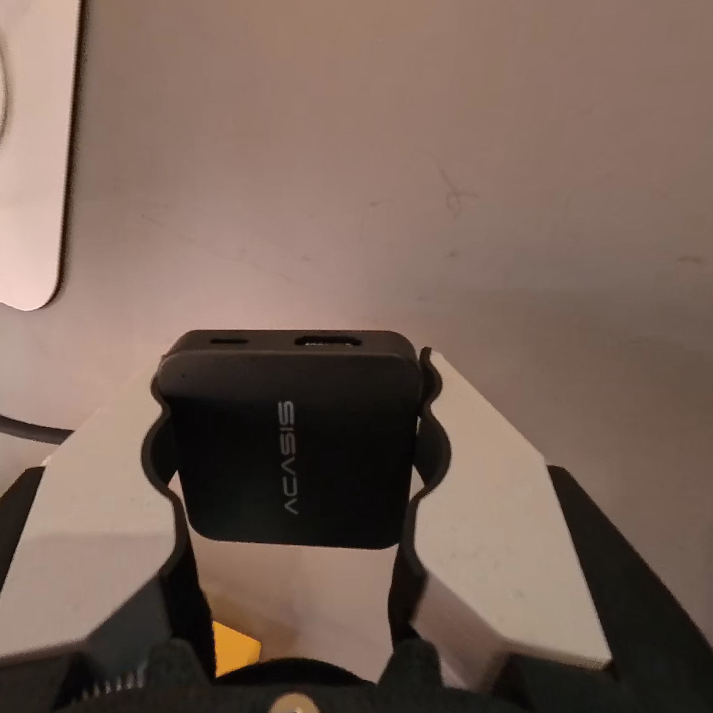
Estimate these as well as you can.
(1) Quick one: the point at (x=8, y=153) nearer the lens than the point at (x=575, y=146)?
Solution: No
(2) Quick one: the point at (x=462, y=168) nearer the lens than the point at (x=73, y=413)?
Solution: Yes
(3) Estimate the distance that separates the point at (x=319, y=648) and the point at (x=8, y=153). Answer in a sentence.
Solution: The distance separating the point at (x=319, y=648) and the point at (x=8, y=153) is roughly 344mm.
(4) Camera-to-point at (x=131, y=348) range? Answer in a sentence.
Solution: Measured from the camera, the point at (x=131, y=348) is 262mm away.
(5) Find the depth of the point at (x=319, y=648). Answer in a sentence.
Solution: The estimated depth of the point at (x=319, y=648) from the camera is 265mm.
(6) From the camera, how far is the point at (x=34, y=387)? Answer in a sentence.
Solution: Measured from the camera, the point at (x=34, y=387) is 284mm away.
